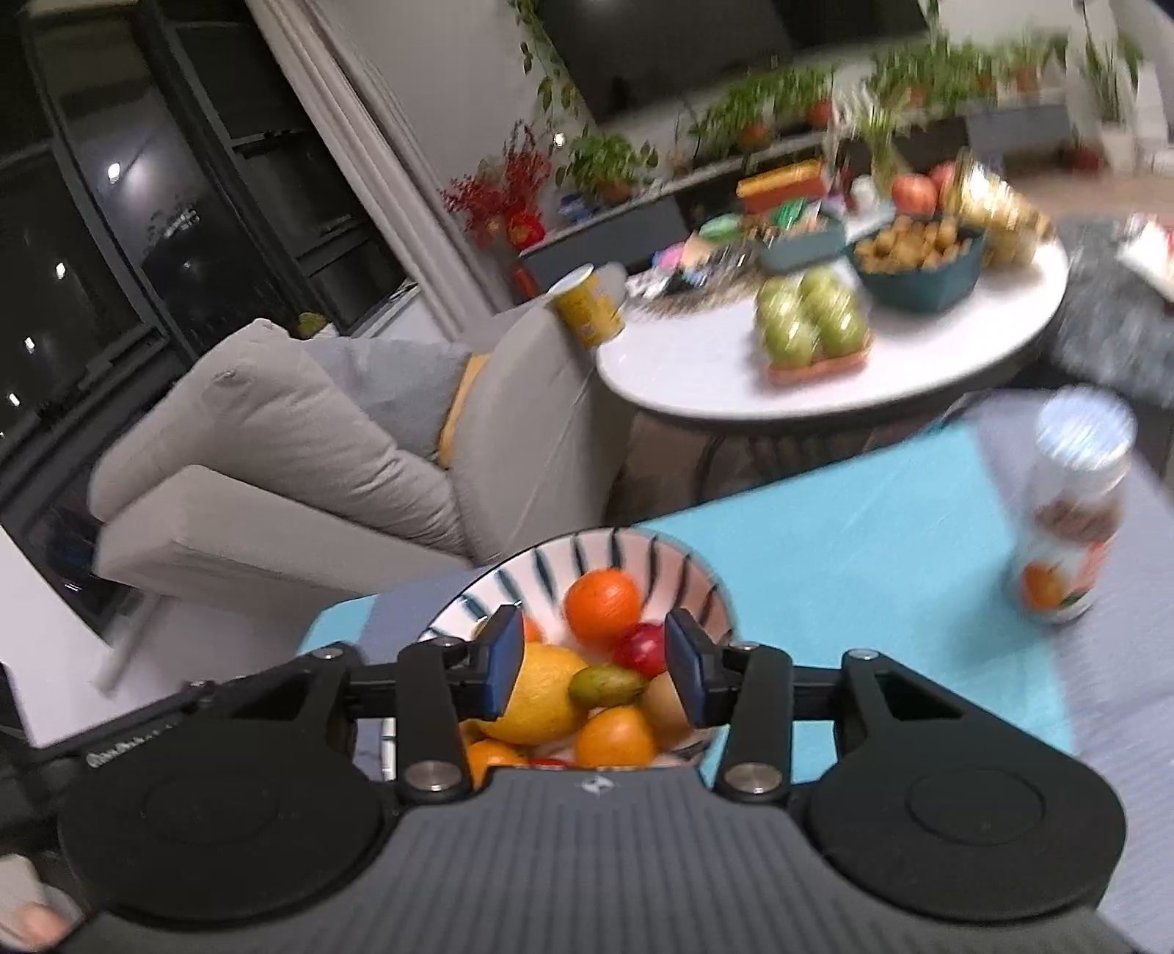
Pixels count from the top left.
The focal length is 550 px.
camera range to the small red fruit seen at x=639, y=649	22.0 centimeters
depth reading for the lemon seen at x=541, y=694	21.2 centimeters
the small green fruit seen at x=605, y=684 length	3.1 centimeters
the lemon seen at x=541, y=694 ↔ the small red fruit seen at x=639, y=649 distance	4.5 centimeters
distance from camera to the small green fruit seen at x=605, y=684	20.4 centimeters
